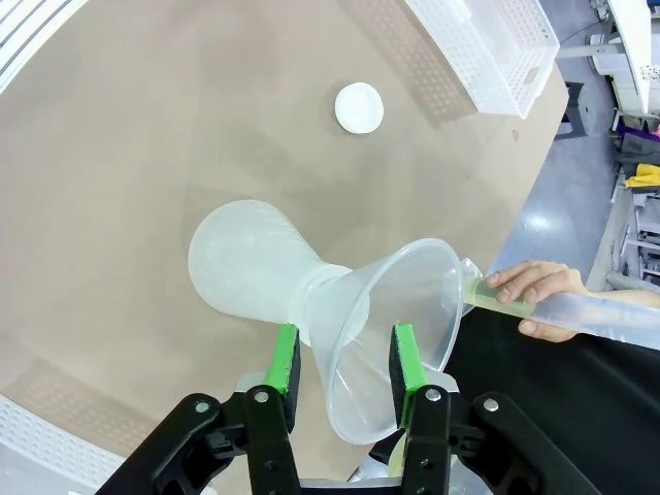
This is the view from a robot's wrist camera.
### Estimate the depth separation of the surface at (505, 331) relative to the funnel at (397, 310). Use m.
The surface at (505, 331) is 0.293m farther back.

### Is the surface at (348, 76) or the surface at (160, 211) the nearer one?
That would be the surface at (160, 211).

### Compute the depth of the surface at (597, 141) in camera coordinates. Use m.
I'd estimate 2.720m.

